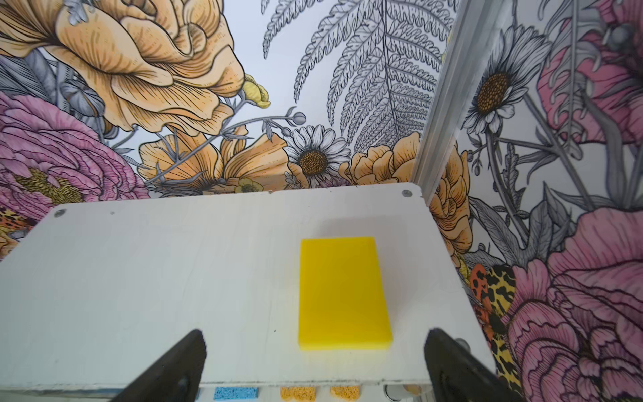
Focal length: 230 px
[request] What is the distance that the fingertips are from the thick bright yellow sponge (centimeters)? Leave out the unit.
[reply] 9.1
